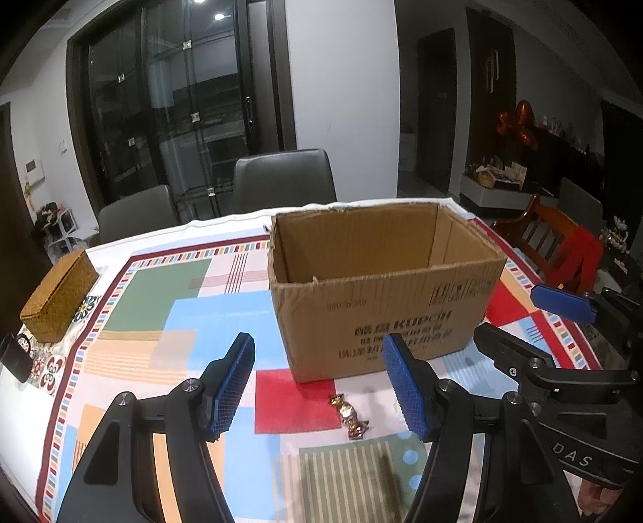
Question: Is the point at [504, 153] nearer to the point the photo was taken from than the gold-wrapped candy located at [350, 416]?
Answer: No

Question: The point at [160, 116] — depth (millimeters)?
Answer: About 1067 mm from the camera.

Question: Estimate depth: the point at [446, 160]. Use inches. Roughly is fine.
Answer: The point at [446, 160] sits about 95 in away.

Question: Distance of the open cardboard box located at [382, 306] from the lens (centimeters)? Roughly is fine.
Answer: Maybe 20 cm.

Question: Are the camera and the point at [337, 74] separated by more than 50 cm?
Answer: Yes

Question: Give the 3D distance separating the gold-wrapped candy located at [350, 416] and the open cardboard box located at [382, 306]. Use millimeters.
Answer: That's roughly 125 mm.

